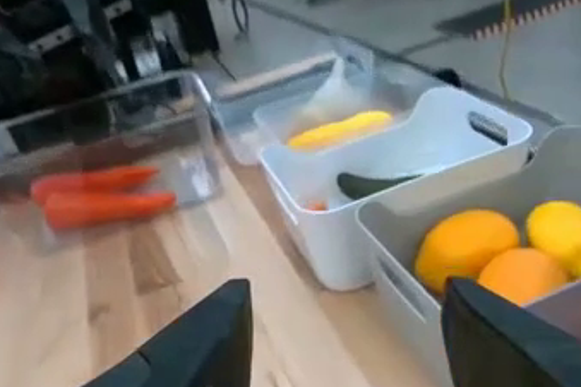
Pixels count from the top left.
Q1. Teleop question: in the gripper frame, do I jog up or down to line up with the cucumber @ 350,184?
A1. down

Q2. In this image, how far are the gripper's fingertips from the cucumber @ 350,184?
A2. 39.0 centimeters

